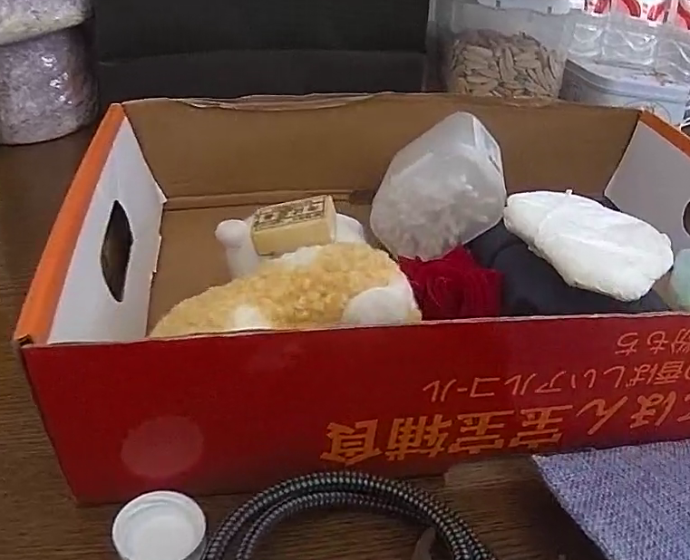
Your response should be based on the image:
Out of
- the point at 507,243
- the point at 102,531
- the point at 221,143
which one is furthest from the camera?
the point at 221,143

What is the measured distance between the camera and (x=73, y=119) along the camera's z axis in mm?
524

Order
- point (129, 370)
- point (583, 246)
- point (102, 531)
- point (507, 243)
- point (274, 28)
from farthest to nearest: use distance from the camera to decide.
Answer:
point (274, 28) > point (507, 243) > point (583, 246) > point (102, 531) > point (129, 370)

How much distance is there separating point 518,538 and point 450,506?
0.03 metres

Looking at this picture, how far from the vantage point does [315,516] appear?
213 millimetres

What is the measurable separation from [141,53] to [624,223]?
1.231 ft

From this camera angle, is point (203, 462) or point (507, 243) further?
point (507, 243)

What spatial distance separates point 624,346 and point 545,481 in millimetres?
60

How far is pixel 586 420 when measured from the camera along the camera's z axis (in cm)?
22.2

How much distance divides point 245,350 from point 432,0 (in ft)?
1.42

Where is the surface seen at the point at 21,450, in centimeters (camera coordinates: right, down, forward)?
(-12.5, 6.2, 23.3)

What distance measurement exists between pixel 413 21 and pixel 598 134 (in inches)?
6.96

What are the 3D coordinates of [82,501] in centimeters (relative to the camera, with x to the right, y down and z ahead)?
(-9.0, 7.3, 20.9)

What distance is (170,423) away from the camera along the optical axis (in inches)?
7.63

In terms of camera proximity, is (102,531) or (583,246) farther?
(583,246)

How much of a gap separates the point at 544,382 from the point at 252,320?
95 millimetres

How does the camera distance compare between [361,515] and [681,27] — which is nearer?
[361,515]

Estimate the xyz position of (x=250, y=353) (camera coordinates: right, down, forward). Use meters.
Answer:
(-0.026, 0.020, 0.183)

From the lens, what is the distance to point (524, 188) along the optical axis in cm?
42.8

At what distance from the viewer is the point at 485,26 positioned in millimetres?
517

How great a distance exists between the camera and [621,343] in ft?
0.66

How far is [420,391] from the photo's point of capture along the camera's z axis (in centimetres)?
20.0

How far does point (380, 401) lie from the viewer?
201mm
